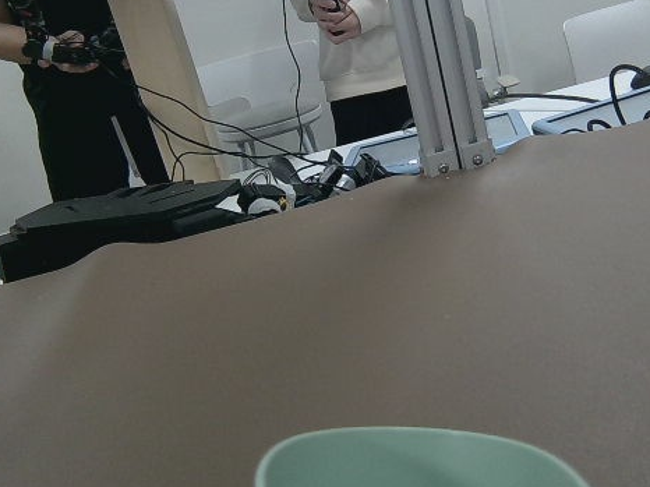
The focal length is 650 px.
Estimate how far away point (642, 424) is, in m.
0.256
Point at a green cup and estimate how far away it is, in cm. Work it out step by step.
Location: (346, 470)
Opposite edges: (257, 470), (572, 470)
Apparent size = 572 - 257 = 315 px
Real size ~ 9.0 cm
Distance = focal length * real size / apparent size = 650 * 9.0 / 315 = 18.6 cm
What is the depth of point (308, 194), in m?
0.849
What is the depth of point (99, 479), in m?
0.307
